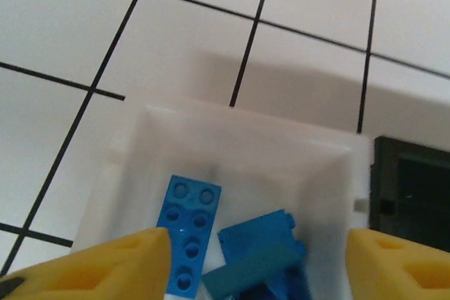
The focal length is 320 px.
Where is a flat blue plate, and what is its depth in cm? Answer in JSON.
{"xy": [188, 235], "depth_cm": 18.0}
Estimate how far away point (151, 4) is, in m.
0.262
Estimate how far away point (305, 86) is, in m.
0.256
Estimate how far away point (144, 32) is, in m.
0.253
